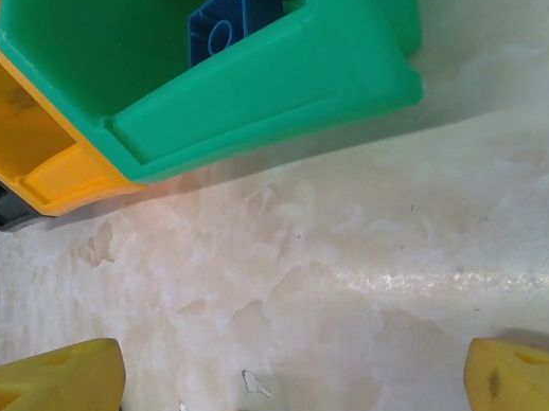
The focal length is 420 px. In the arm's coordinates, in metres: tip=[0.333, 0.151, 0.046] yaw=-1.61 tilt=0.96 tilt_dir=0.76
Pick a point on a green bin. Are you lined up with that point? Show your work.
Green bin: pixel (303, 70)
Where the gripper would land if it went straight down: (386, 340)
Gap right in the picture ≈ 0.007 m, ignoring height (the point only appears left of the landing spot because of the viewpoint)
Gap up in the picture ≈ 0.065 m
Picture right, in the arm's axes = (cos(yaw), sin(yaw)) = (cos(-1.61), sin(-1.61)) = (-0.039, -0.999)
Picture up, in the arm's axes = (-sin(yaw), cos(yaw)) = (0.999, -0.039)
Move = gap right × picture right + gap up × picture up = 0.007 × (-0.039, -0.999) + 0.065 × (0.999, -0.039) = (0.065, -0.010) m
Target = tip + move = (0.333, 0.151) + (0.065, -0.010) = (0.398, 0.141) m
Distance to move = √(0.065² + (-0.010)²) = 0.066 m
Lined up (within 0.02 m)? 0.066 ≥ 0.02, so no
